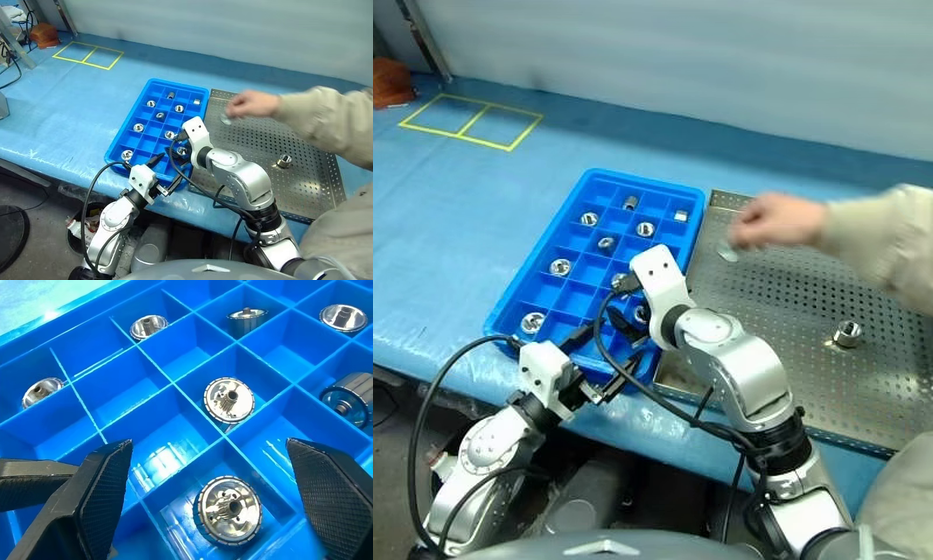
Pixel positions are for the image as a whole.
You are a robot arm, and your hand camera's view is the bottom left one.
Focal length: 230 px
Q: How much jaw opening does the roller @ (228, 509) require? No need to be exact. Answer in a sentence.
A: The real-world width of the roller @ (228, 509) is close to 3 cm.
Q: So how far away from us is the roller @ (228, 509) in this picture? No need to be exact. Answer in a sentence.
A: The roller @ (228, 509) has a depth from the camera of 12 cm.
